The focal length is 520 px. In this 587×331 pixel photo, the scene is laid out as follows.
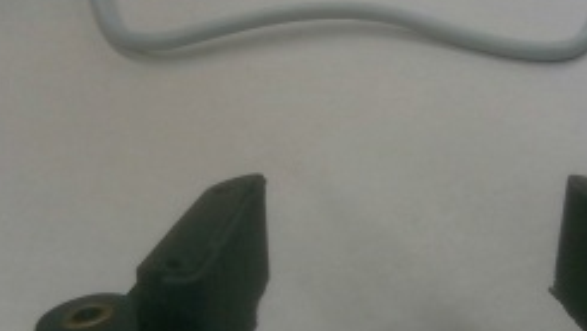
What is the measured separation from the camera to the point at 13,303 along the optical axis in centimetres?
16.5

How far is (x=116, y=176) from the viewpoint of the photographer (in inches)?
7.53

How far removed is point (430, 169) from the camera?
0.17m

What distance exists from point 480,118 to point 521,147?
0.062 ft

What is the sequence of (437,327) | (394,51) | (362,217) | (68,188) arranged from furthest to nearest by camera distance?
(394,51)
(68,188)
(362,217)
(437,327)

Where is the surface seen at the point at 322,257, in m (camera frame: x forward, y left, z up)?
(0.158, -0.009, -0.028)

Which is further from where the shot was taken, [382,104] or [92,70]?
[92,70]

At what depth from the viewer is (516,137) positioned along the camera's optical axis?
0.18 meters

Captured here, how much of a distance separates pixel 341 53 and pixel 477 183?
0.08 meters

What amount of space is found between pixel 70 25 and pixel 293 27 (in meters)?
0.10

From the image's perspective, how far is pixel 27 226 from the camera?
7.21 inches

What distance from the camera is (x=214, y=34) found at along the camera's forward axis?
0.23 meters

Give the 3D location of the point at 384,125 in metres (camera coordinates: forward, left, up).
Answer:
(0.188, -0.034, 0.014)

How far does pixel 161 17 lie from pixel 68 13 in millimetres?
48

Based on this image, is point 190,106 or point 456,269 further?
point 190,106

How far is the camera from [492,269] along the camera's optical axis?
147 millimetres

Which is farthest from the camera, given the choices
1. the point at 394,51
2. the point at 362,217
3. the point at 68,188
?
the point at 394,51

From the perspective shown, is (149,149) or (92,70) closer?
(149,149)

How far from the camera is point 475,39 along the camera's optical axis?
209 mm

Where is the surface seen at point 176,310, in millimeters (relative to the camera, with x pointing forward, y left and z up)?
(69, 15, -18)

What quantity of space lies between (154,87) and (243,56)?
38 millimetres

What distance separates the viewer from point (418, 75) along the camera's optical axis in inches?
7.98

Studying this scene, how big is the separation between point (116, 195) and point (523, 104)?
0.15 metres
